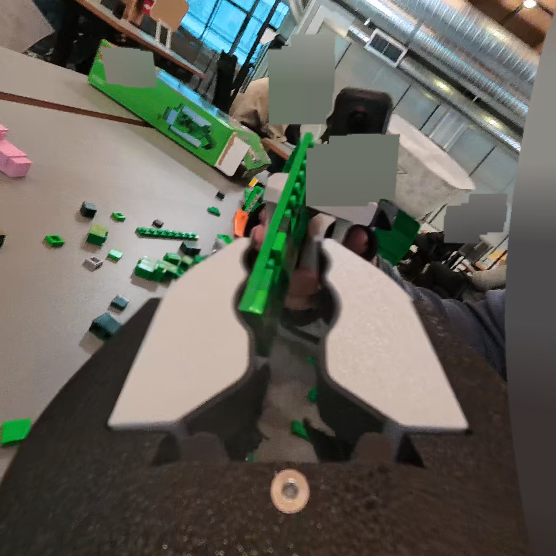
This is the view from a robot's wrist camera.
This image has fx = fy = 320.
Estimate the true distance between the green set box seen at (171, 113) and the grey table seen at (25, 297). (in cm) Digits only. 49.8
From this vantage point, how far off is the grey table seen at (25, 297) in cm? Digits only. 17.0
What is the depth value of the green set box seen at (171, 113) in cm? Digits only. 56.3
